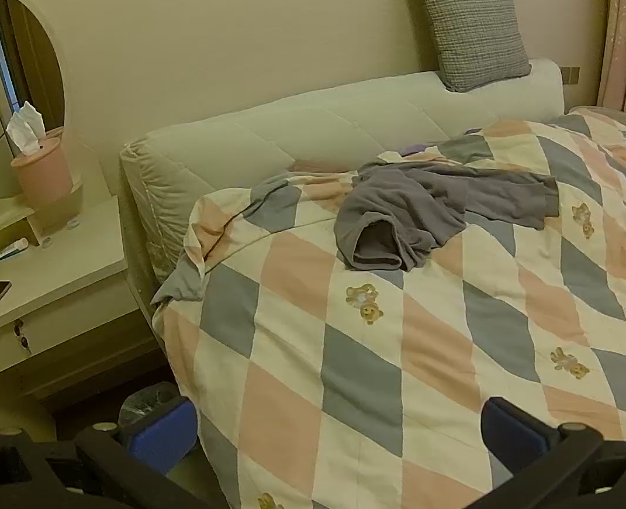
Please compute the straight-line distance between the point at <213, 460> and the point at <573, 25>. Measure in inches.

82.0 in

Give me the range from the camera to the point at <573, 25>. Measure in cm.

149.2 cm

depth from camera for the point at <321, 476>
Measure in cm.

52.5 cm

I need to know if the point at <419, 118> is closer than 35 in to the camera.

no

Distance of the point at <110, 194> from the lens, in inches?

43.2 in

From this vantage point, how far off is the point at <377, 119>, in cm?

114.5 cm

